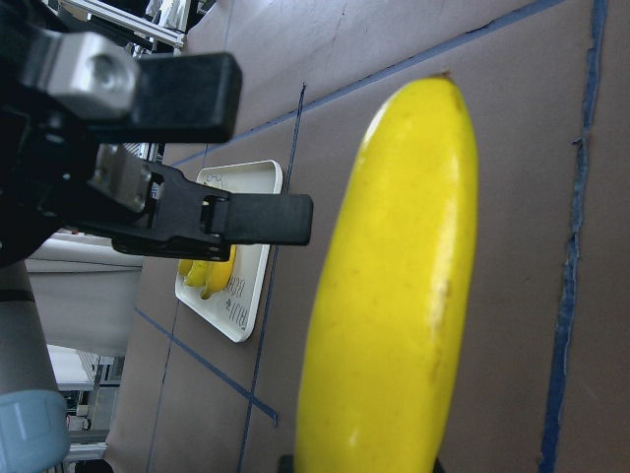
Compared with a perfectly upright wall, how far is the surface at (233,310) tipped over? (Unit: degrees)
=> 90
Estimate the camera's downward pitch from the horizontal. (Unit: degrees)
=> 32
